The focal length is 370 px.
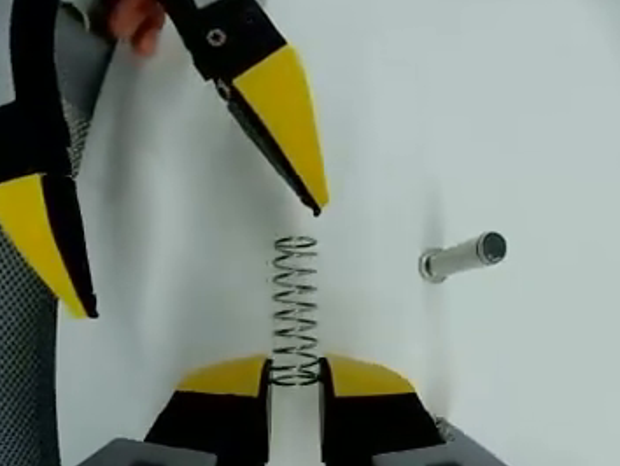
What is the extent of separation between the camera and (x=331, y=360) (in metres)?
0.11

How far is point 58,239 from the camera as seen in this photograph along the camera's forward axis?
87 millimetres

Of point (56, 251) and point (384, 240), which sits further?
point (384, 240)

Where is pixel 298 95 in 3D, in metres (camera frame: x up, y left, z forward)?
(0.039, 0.003, 0.100)

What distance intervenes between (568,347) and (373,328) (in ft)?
0.40

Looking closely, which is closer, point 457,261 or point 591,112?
point 457,261

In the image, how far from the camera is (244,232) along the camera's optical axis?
17.5 cm

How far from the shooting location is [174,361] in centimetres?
16.1

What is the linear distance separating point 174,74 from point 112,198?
0.266 ft

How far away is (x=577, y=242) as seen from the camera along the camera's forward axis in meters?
0.18

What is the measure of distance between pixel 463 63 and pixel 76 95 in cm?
24.5

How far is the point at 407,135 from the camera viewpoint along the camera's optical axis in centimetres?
18.9

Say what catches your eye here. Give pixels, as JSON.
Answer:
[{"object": "small wire spring", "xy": [295, 288]}]

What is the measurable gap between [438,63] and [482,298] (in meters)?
0.14

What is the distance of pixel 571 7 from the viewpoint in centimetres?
22.9

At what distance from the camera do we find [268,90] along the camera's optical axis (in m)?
0.10

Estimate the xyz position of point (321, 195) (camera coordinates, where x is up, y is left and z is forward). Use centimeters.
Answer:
(1.1, -0.3, 11.0)

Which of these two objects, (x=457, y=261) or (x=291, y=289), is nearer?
(x=457, y=261)
